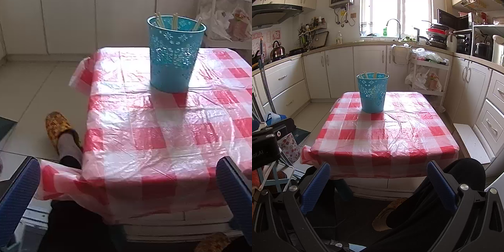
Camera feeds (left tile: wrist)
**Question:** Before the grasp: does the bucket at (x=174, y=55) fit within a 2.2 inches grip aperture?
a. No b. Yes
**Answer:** a.

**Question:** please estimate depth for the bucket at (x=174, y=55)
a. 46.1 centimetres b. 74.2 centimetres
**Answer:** a.

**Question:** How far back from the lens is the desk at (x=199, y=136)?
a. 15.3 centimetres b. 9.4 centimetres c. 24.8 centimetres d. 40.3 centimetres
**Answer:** d.

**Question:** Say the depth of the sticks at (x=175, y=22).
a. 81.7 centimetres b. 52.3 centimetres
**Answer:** b.

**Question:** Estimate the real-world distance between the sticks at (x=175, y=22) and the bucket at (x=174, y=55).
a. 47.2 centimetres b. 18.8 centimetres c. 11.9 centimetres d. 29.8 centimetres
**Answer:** c.

